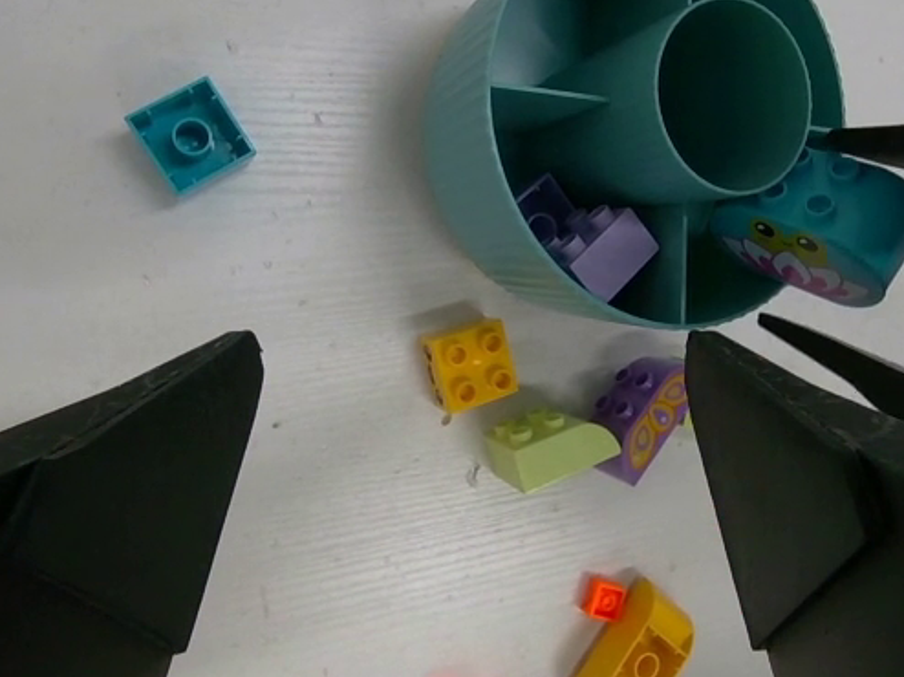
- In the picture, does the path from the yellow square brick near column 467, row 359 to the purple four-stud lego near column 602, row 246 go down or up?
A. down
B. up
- B. up
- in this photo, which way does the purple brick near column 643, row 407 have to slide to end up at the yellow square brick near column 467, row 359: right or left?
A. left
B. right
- A. left
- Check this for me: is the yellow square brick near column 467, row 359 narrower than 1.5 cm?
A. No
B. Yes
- A. No
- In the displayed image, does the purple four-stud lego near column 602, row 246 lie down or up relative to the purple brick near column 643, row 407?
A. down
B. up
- B. up
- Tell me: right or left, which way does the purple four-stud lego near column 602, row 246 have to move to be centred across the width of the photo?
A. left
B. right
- A. left
